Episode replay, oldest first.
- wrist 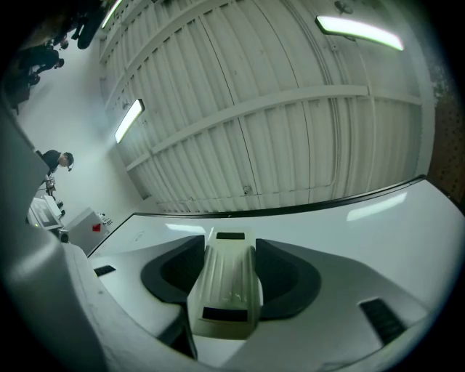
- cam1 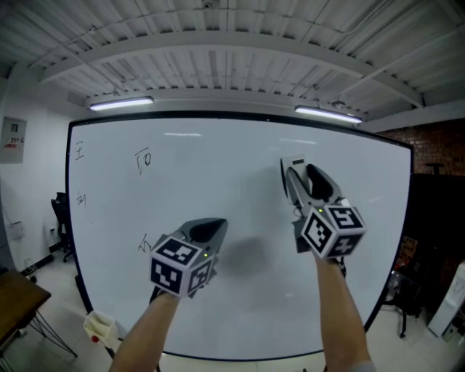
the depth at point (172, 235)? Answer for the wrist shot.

25 cm.

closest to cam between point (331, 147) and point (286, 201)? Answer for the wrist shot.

Point (331, 147).

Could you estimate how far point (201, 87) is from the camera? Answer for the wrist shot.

103 cm.

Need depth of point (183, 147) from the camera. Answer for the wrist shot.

153 cm.

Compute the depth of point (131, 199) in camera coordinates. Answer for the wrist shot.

208 cm.

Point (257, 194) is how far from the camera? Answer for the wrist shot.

155 cm.

